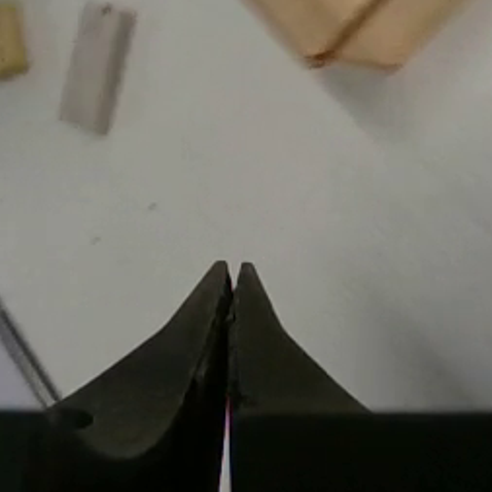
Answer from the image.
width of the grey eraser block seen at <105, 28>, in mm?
24mm
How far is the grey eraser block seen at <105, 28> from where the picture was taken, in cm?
It's about 32.0cm away.
